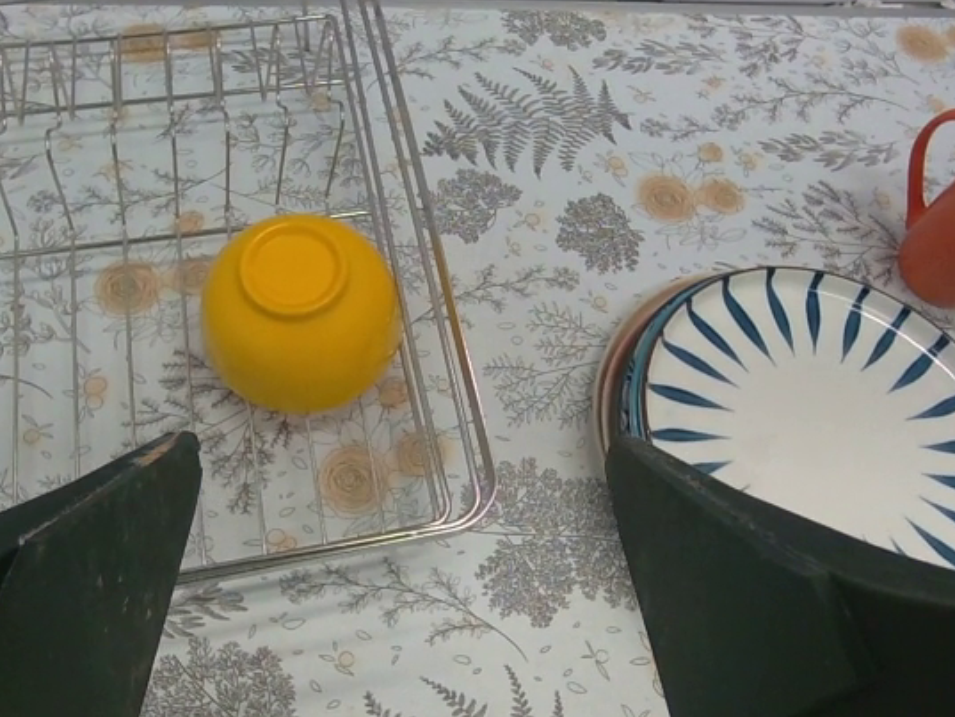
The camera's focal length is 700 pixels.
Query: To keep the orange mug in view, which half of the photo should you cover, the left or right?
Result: left
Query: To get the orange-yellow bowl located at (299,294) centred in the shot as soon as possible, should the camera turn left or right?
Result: left
